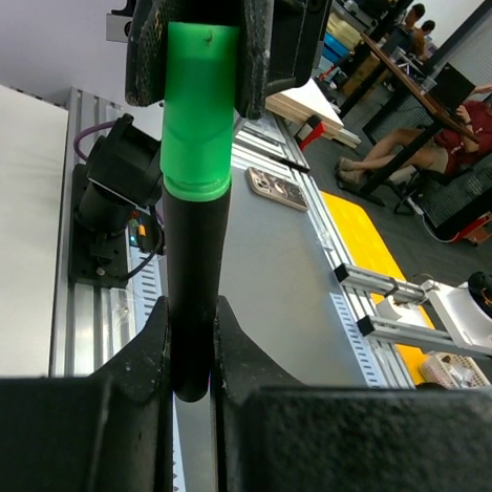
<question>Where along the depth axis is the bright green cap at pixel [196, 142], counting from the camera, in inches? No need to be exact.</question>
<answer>about 3 in</answer>
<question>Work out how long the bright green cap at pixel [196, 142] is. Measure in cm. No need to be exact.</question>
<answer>about 3 cm</answer>
